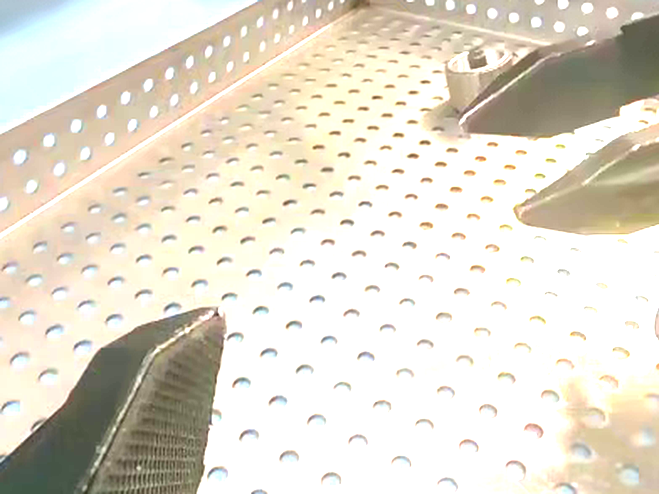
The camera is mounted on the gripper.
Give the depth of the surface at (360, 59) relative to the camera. Approx. 40.4 centimeters.
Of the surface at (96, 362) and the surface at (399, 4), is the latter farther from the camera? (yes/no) Yes.
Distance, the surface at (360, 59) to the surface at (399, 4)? Approx. 8.3 centimeters.
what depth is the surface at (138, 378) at Approx. 7.5 centimeters.
